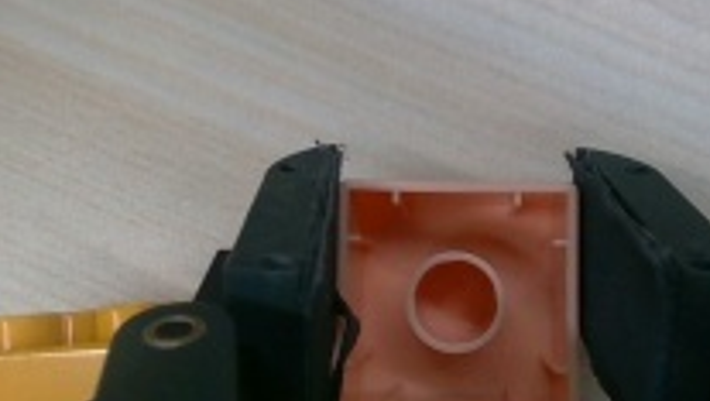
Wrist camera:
The salmon-pink square plastic building block at pixel 457,306 lies at a distance from point 46,245 of about eight centimetres.
For the orange block at pixel 18,378 versus point 365,166, closer to the camera is the orange block at pixel 18,378.
From where the picture was taken, the salmon-pink square plastic building block at pixel 457,306 is about nine centimetres away.
